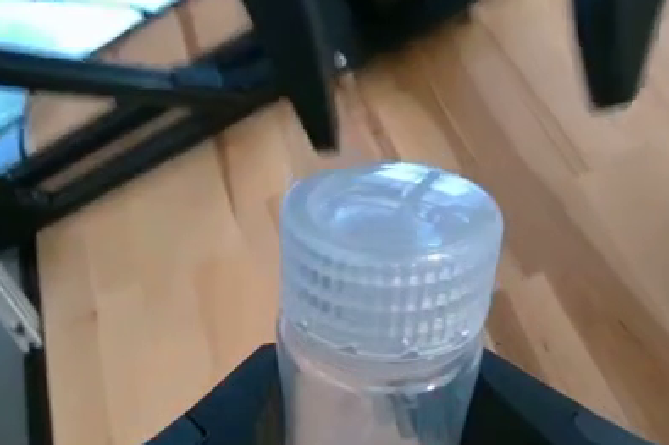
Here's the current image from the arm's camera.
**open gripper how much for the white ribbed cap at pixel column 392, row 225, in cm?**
3.1 centimeters

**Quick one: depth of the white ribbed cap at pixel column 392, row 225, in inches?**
3.1 inches

